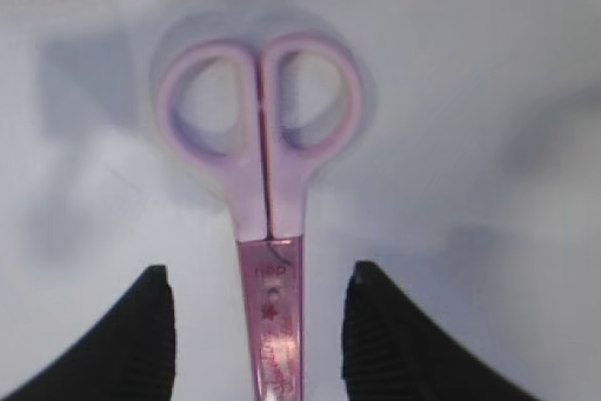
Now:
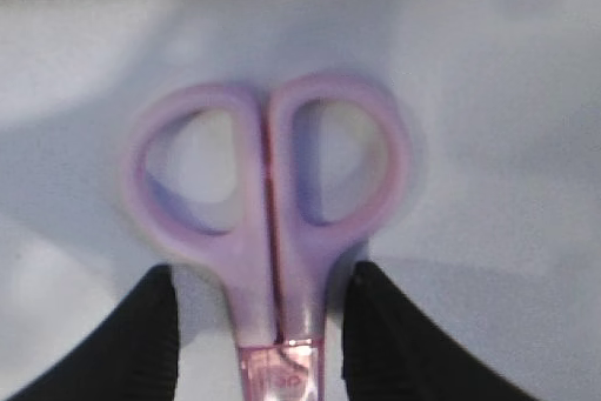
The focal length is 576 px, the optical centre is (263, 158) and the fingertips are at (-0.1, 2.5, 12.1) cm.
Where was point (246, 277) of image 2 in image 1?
[244, 188]
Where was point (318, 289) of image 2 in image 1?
[298, 198]
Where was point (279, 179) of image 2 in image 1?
[269, 113]
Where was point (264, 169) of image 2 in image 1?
[258, 106]
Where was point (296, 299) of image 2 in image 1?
[282, 205]
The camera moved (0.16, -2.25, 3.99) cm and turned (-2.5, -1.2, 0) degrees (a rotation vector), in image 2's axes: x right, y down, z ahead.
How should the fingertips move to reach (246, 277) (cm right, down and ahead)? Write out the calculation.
Match in image 1: (244, 188)
Lens distortion: small
With the camera's turn undone = (244, 188) rotated by (2.5, 1.2, 0) degrees = (256, 163)
Parallax in y = 163 - 277 = -114 px
Pixels from centre = 163 - 158 = 5 px
Depth = (focal length * move down - pixels from centre * move ahead) / parallax = (576 * (-2.25) - 5 * 3.99) / (-114) = (-1296 - 19.95) / (-114) = -1315.95 / (-114) = 11.5 cm
Right of the camera = (x - centre x) * depth / focal length = (246 - 263) * 11.5 / 576 = -0.3 cm
Down from the camera = (y - centre y) * depth / focal length = (277 - 158) * 11.5 / 576 = 2.4 cm
Offset = (right, down, depth) - fingertips = (-0.3, 2.4, 11.5) - (-0.1, 2.5, 12.1) = (-0.2, -0.1, -0.6) cm
Is that point where the fingertips would close? yes
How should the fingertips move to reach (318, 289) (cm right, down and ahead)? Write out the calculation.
Match in image 1: (298, 198)
Lens distortion: small
With the camera's turn undone = (298, 198) rotated by (2.5, 1.2, 0) degrees = (310, 173)
Parallax in y = 173 - 289 = -116 px
Pixels from centre = 173 - 158 = 15 px
Depth = (focal length * move down - pixels from centre * move ahead) / parallax = (576 * (-2.25) - 15 * 3.99) / (-116) = (-1296 - 59.85) / (-116) = -1355.85 / (-116) = 11.7 cm
Right of the camera = (x - centre x) * depth / focal length = (318 - 263) * 11.7 / 576 = 1.1 cm
Down from the camera = (y - centre y) * depth / focal length = (289 - 158) * 11.7 / 576 = 2.7 cm
Offset = (right, down, depth) - fingertips = (1.1, 2.7, 11.7) - (-0.1, 2.5, 12.1) = (1.2, 0.2, -0.4) cm
Is that point where the fingertips would close? yes
